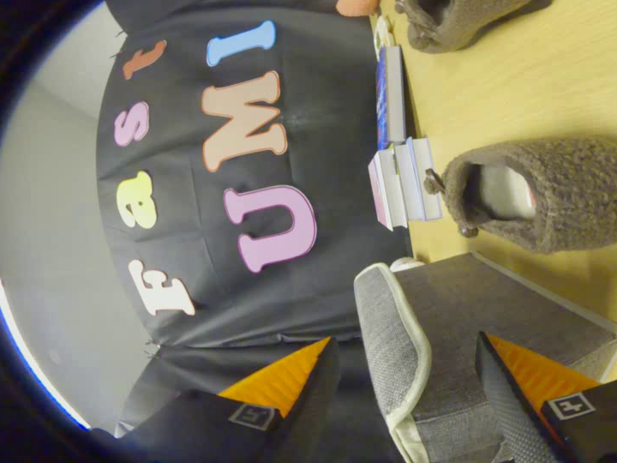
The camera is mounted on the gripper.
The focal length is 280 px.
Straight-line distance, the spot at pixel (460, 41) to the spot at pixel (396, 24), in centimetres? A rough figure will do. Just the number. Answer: 39
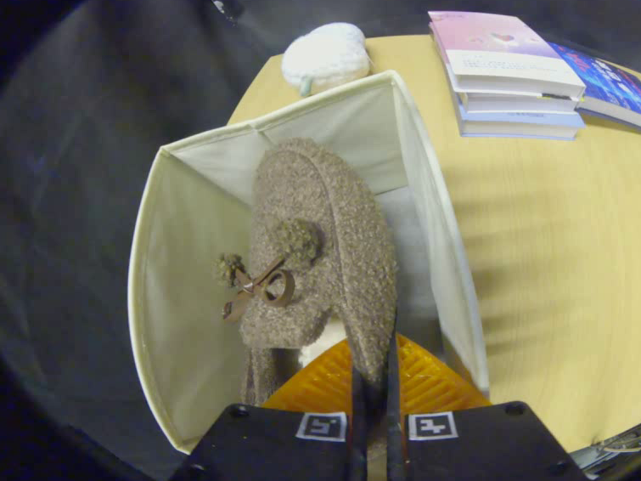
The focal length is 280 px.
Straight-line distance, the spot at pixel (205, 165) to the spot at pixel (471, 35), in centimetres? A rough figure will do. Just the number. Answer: 37
